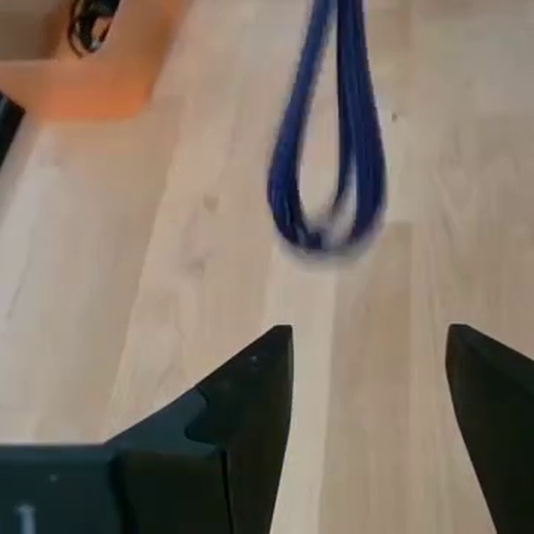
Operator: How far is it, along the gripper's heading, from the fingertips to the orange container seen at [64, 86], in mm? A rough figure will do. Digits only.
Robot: 306
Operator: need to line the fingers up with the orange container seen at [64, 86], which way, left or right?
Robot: left
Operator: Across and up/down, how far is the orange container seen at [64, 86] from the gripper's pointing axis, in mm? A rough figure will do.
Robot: left by 216, up by 64
